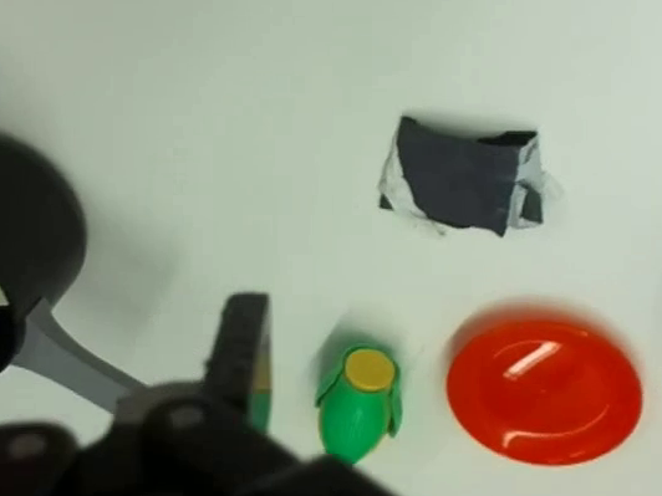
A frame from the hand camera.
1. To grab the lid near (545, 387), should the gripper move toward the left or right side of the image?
right
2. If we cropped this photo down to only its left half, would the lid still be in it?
no
